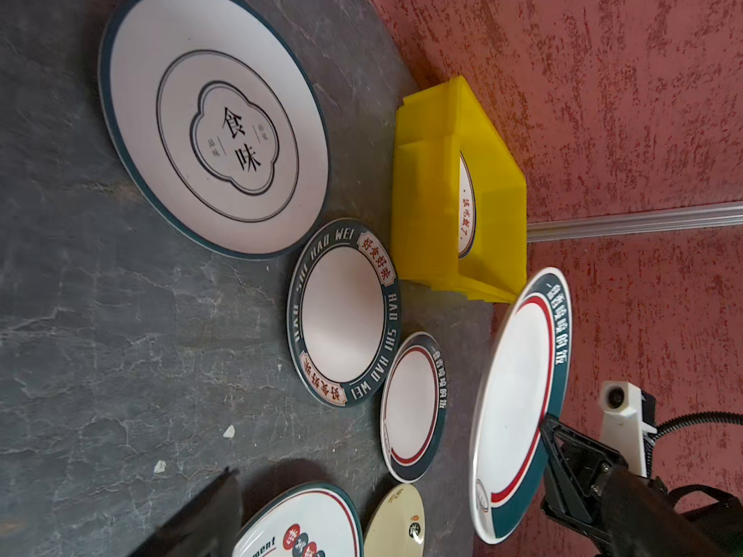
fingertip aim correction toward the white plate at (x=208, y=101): 15.0 cm left / 7.5 cm up
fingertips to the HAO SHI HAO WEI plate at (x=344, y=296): 31.2 cm
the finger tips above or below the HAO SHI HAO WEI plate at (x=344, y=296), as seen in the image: below
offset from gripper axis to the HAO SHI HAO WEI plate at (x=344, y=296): 7.8 cm left / 10.4 cm down
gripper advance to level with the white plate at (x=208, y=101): 23.3 cm
